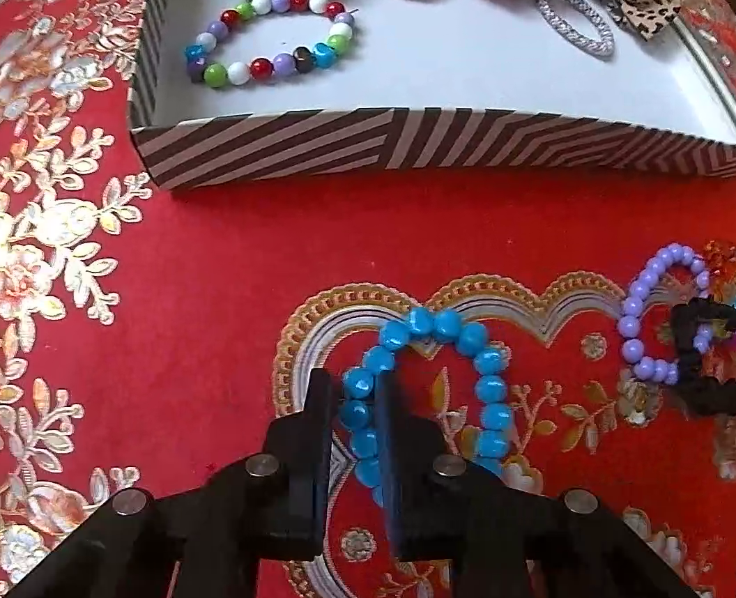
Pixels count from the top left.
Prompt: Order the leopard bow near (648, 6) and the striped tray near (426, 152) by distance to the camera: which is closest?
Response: the striped tray

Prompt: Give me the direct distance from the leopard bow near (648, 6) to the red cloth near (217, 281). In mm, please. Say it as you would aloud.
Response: three hundred twenty-two millimetres

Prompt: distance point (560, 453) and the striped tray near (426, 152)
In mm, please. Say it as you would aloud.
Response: one hundred sixteen millimetres

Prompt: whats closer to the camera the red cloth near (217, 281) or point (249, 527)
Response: point (249, 527)

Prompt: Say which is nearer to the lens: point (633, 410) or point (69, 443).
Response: point (69, 443)

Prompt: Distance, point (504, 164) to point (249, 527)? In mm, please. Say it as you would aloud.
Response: one hundred forty-nine millimetres

